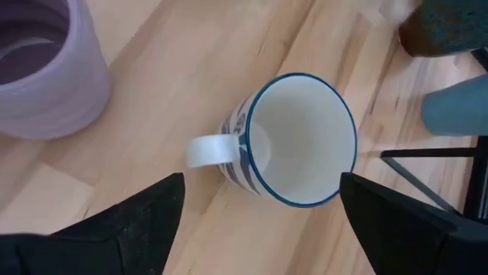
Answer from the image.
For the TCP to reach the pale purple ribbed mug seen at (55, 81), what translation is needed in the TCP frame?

Left by 9.6 centimetres, up by 4.1 centimetres, forward by 1.8 centimetres.

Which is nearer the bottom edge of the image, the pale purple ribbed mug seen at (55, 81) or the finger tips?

The finger tips.

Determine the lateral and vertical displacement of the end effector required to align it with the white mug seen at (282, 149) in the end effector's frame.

Right by 2.9 centimetres, down by 4.1 centimetres.

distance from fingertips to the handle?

About 4.6 centimetres.

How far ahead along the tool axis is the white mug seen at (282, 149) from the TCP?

About 13.4 centimetres.

